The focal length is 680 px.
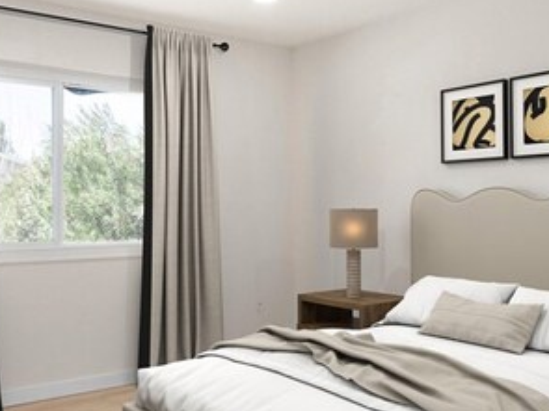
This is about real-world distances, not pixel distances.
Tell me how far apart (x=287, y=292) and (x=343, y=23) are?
2169 millimetres

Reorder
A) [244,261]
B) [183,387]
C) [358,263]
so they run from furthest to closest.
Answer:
[244,261] → [358,263] → [183,387]

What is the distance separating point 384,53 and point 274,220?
5.23ft

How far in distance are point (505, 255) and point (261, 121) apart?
7.59 feet

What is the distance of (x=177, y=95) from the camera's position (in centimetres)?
481

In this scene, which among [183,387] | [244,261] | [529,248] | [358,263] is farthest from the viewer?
[244,261]

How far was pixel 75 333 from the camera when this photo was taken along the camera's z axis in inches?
179

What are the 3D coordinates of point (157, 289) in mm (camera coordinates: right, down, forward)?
(-799, 571, 4696)

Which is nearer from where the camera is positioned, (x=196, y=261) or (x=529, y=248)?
(x=529, y=248)

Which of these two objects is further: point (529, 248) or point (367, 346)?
point (529, 248)

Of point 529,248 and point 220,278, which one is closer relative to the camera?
point 529,248

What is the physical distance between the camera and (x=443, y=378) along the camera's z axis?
2.45 metres

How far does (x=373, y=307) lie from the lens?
422 centimetres

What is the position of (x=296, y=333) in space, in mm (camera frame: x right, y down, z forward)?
(104, 580, 3078)

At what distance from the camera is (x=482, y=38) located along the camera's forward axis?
13.2 ft

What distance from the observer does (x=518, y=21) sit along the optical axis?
151 inches

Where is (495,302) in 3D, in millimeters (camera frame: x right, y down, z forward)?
(1138, 495, 3443)

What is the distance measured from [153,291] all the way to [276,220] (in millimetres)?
1236

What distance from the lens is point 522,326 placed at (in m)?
3.08

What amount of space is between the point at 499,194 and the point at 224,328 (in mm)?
2309

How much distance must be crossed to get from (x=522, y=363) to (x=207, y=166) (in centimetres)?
279

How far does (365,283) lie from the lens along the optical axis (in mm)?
4871

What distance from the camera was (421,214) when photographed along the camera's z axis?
14.2 feet
